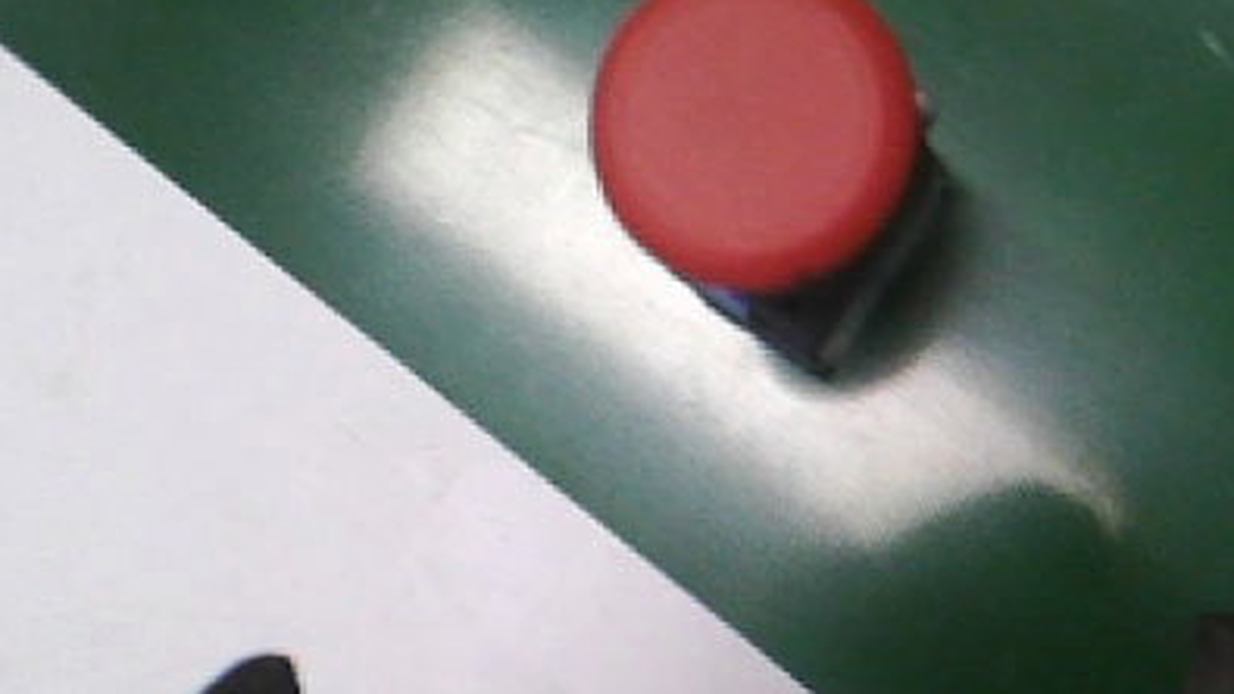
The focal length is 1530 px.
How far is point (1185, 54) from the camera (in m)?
0.24
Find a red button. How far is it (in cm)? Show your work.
Location: (757, 114)
Edges: (639, 7), (871, 239)
Apparent size = √((871 - 639)² + (239 - 7)²) = 328 px
Real size ≈ 3.4 cm
Distance = focal length · real size / apparent size = 1530 · 3.4 / 328 = 15.9 cm
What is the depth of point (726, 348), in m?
0.25
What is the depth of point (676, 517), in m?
0.24
